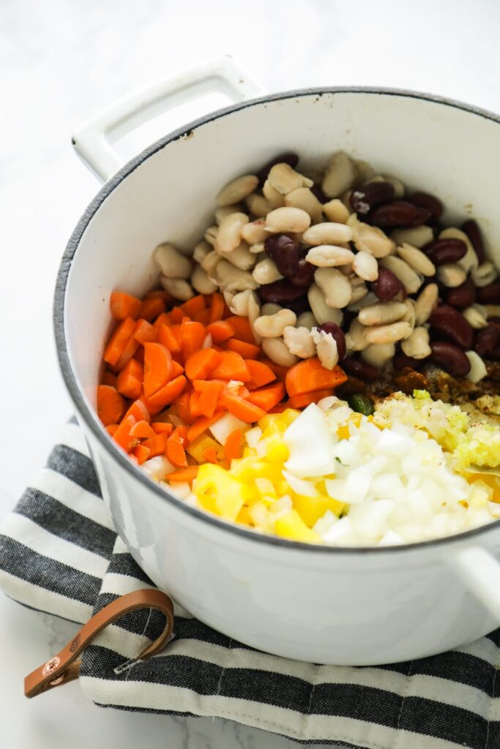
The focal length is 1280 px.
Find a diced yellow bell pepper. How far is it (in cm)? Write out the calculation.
Location: (294, 528)
Edges: (276, 520), (320, 540)
Span in the image = sqrt((320 - 276)^2 + (540 - 520)^2) = 48 px
True span: about 1.8 cm
Depth = focal length * true span / span in the image = 1280 * 1.8 / 48 = 48.0 cm
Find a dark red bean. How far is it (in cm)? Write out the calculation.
Location: (393, 214)
Edges: (368, 219), (416, 211)
Span in the image = sqrt((416 - 368)^2 + (219 - 211)^2) = 49 px
True span: about 2.1 cm
Depth = focal length * true span / span in the image = 1280 * 2.1 / 49 = 54.9 cm
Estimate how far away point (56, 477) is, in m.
0.543
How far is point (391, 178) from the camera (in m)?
0.577
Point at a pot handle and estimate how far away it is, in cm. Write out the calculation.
Location: (156, 105)
Edges: (76, 149), (241, 68)
Span in the image = sqrt((241 - 76)^2 + (149 - 68)^2) = 184 px
True span: about 7.6 cm
Depth = focal length * true span / span in the image = 1280 * 7.6 / 184 = 52.9 cm
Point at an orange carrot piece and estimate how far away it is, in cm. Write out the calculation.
Location: (312, 377)
Edges: (285, 380), (345, 374)
Span in the image = sqrt((345 - 285)^2 + (380 - 374)^2) = 60 px
True span: about 2.5 cm
Depth = focal length * true span / span in the image = 1280 * 2.5 / 60 = 53.3 cm
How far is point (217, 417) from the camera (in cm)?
52.8
